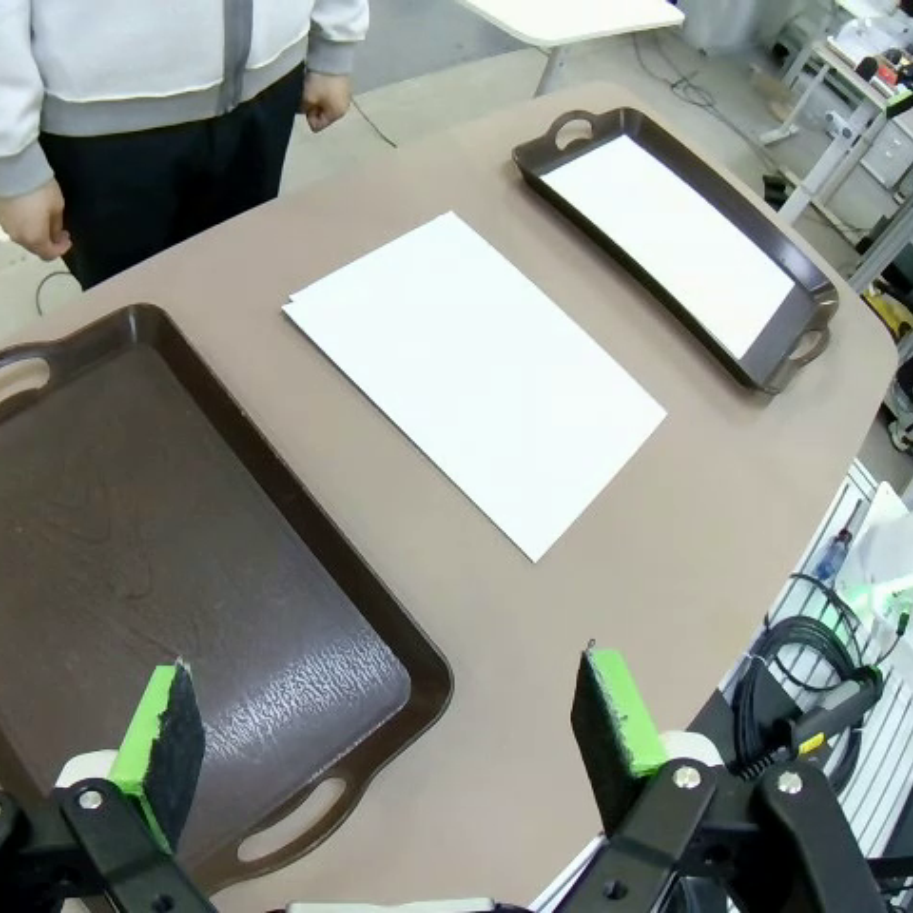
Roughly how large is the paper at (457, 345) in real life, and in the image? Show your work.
Real size ~ 29.9 cm
Opposite edges: (368, 256), (602, 490)
Apparent size = sqrt((602 - 368)**2 + (490 - 256)**2) = 331 px
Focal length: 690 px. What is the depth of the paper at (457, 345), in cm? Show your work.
Distance = focal length * real size / apparent size = 690 * 29.9 / 331 = 62.3 cm
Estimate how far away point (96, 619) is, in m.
0.434
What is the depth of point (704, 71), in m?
2.839
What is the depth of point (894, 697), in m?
0.672
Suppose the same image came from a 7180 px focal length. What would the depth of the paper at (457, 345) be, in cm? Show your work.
Distance = focal length * real size / apparent size = 7180 * 29.9 / 331 = 648.6 cm
